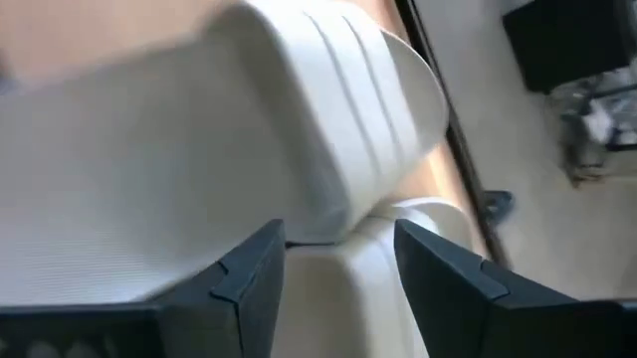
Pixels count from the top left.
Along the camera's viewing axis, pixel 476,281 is 6.4cm out.
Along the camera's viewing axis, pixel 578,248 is 262.9cm out.
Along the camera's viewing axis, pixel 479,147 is 208.5cm out.
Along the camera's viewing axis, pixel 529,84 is 240.2cm out.
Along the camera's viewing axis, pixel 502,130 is 223.7cm out.
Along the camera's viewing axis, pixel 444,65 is 199.5cm out.
